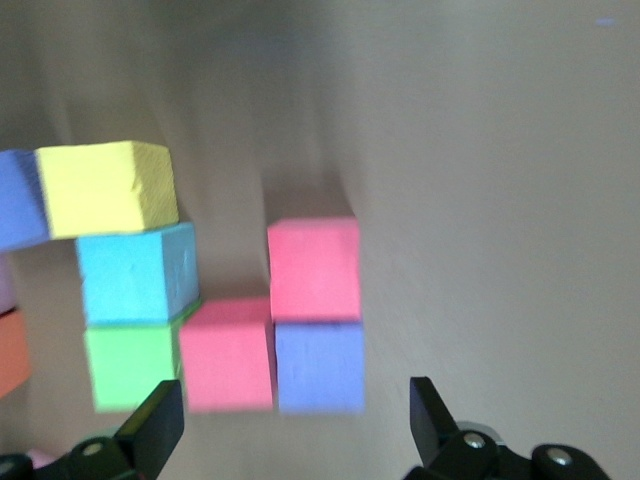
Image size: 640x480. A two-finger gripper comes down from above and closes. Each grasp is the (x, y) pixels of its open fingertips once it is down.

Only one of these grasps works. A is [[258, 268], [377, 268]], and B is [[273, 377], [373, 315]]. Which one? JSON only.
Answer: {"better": "A", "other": "blocked"}

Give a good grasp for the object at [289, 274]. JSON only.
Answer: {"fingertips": [[261, 266], [375, 301]]}

